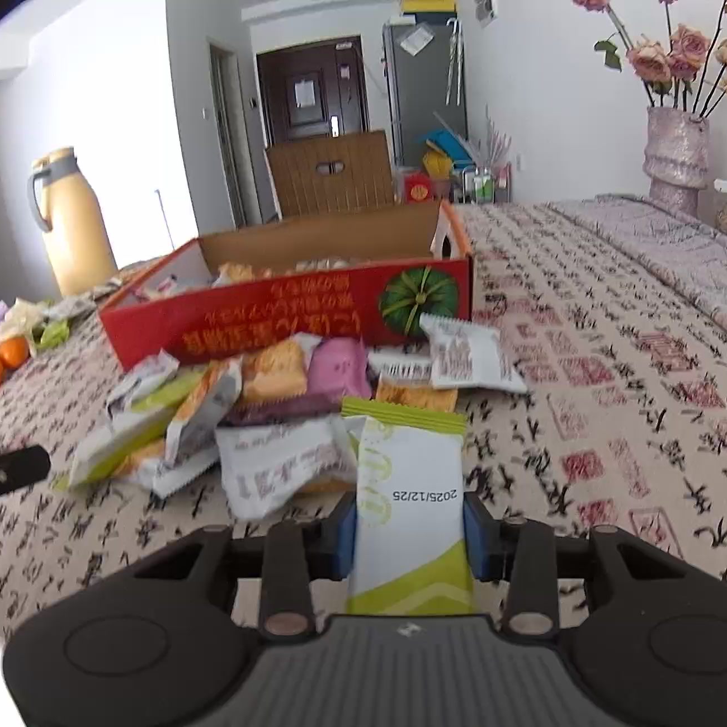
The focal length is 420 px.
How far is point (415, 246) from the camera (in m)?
0.49
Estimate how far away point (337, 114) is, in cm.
384.9
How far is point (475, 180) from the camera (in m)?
1.86
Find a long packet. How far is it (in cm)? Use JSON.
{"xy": [410, 483], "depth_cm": 12.4}
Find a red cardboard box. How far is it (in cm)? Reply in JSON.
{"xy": [416, 248], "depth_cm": 49.5}
